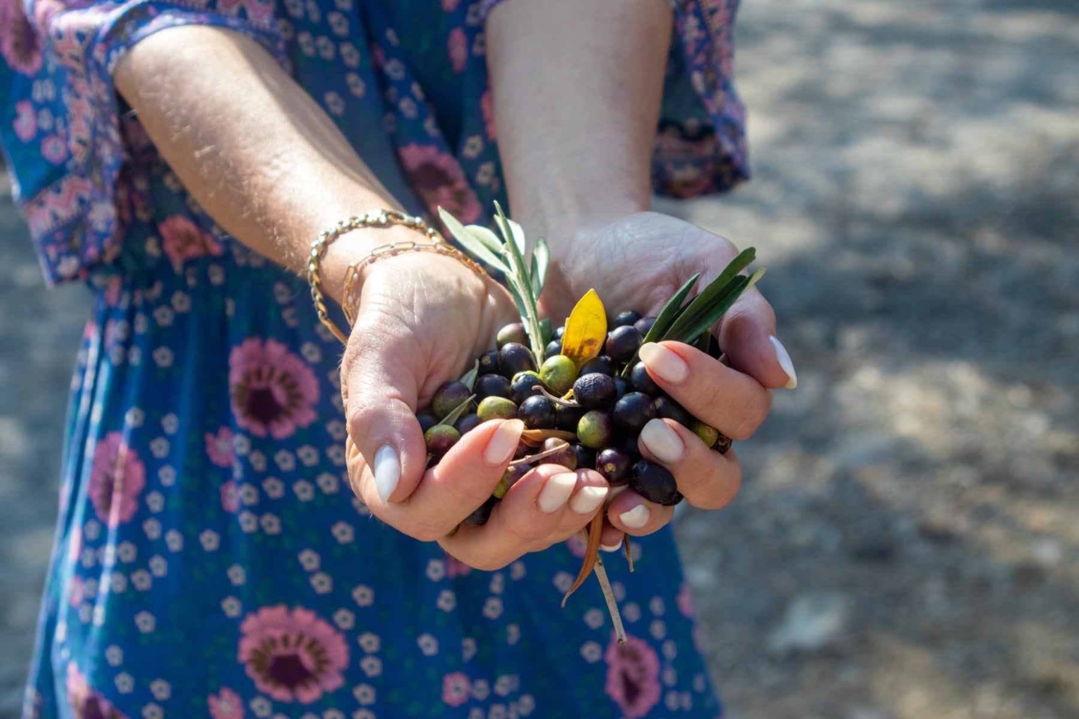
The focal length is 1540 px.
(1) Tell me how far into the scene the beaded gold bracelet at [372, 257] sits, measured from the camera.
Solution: About 27.2 inches.
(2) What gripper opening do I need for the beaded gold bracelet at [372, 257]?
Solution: Just about 2.5 inches.
